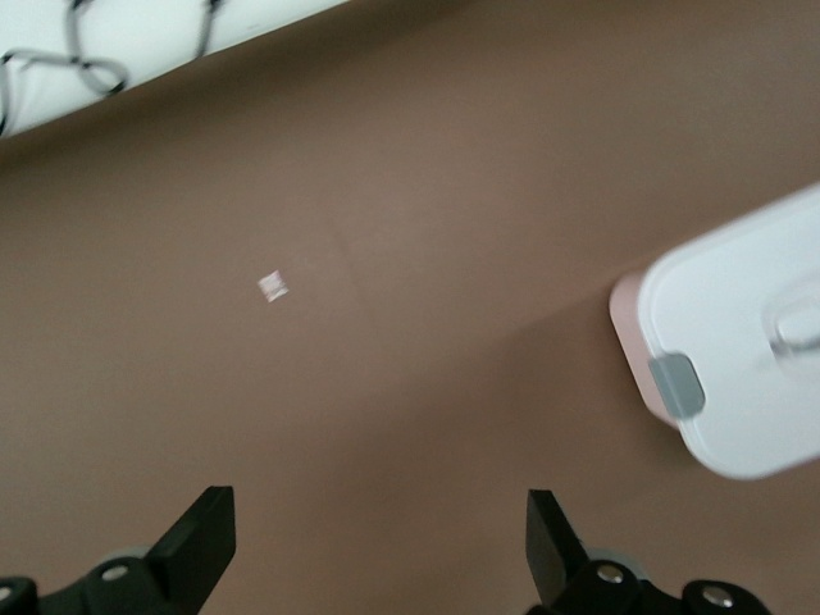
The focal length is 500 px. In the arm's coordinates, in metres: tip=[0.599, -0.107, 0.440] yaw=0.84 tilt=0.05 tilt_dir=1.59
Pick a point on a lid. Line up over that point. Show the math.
Lid: pixel (730, 301)
Spot straight below the gripper: (393, 349)
Offset right in the image ~ 0.307 m
Offset up in the image ~ 0.051 m
Image right, in the arm's axes = (cos(yaw), sin(yaw)) = (cos(0.84), sin(0.84)) = (0.667, 0.745)
Image up, in the arm's axes = (-sin(yaw), cos(yaw)) = (-0.745, 0.667)
Move = offset right * image right + offset up * image up = 0.307 * (0.667, 0.745) + 0.051 * (-0.745, 0.667) = (0.167, 0.263) m
New position = tip + move = (0.599, -0.107) + (0.167, 0.263) = (0.766, 0.156) m
Distance to move = sqrt(0.167**2 + 0.263**2) = 0.312 m
Lined up before the move (within 0.02 m)? 0.312 >= 0.02, so no
